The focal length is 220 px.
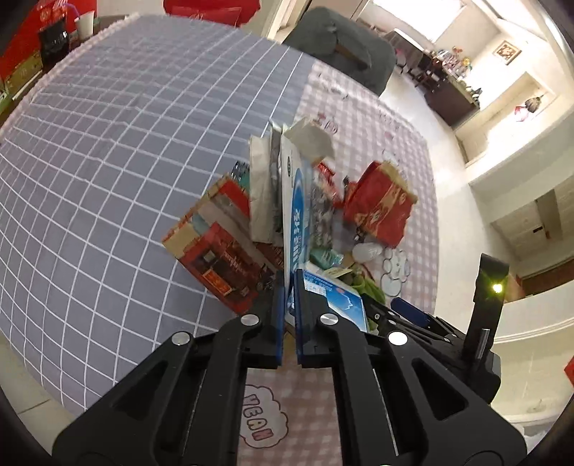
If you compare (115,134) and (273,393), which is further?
(115,134)

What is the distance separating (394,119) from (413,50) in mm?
3429

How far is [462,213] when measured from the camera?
1.842 metres

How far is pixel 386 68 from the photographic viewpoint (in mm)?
779

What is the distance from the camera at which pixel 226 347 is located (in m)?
0.062

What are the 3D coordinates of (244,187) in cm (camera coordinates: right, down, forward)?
(-4.1, -3.1, 20.2)

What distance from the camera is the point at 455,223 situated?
169.0 centimetres

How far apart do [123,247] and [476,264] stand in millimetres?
2623

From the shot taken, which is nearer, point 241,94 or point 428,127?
point 241,94

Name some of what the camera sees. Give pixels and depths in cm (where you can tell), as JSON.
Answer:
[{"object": "blue-and-white medicine box", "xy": [296, 201]}, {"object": "dark cushioned chair", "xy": [341, 43], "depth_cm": 76.7}]

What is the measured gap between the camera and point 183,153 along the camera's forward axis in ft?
0.815

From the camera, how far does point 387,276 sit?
28.8cm

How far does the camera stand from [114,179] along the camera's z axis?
204 millimetres

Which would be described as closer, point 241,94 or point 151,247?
point 151,247

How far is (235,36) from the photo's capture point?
0.399m

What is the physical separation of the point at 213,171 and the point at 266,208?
0.357 feet

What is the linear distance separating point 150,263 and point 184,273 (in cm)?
3.9

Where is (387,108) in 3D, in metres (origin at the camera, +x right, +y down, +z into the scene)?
(0.261, -0.296, 0.483)
